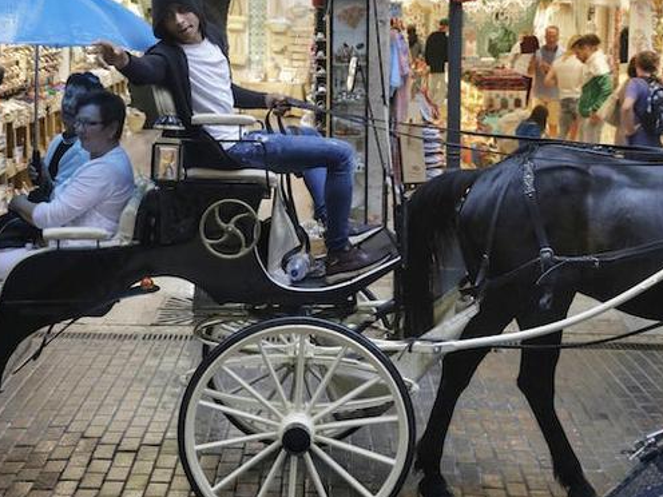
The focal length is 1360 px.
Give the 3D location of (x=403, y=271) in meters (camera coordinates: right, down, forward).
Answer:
(0.34, 0.11, 6.56)

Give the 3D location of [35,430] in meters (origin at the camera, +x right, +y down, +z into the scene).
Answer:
(-1.64, 1.01, 7.52)

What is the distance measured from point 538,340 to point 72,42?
3629 millimetres

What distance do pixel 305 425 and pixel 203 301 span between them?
3.37 ft

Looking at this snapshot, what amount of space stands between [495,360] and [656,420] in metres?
1.65

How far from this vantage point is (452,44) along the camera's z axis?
10319mm

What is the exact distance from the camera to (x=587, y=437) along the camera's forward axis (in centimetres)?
754

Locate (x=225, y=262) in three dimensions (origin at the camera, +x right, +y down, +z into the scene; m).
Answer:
(-0.47, 0.06, 5.97)

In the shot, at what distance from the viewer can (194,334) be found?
650cm

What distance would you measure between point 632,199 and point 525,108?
25.5 ft

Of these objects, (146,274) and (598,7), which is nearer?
(146,274)

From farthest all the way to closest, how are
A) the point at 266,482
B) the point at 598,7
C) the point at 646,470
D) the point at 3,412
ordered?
the point at 598,7 > the point at 3,412 > the point at 266,482 > the point at 646,470

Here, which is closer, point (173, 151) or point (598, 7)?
point (173, 151)

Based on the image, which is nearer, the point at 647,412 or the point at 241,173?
the point at 241,173

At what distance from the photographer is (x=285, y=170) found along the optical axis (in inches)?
241

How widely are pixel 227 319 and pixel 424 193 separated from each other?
1.14m

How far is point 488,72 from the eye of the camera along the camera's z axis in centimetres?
1394

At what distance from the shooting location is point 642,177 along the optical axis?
21.1 feet

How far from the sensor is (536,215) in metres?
6.22

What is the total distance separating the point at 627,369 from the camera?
360 inches

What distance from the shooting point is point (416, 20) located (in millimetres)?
13867

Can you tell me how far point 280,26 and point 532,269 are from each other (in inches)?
324

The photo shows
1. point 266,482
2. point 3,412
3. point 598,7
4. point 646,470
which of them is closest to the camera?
point 646,470
